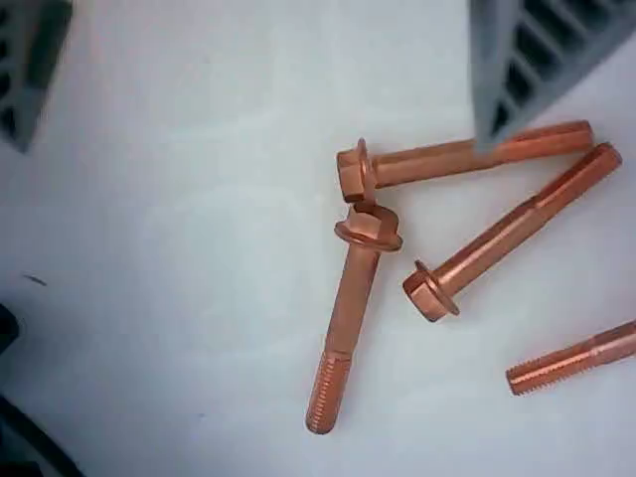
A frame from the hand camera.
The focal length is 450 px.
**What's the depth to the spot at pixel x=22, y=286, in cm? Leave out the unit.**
24.7

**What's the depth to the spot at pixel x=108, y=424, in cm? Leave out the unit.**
24.3

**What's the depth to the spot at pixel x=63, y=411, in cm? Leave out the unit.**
24.4

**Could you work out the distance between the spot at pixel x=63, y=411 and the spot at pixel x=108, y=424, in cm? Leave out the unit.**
2.6

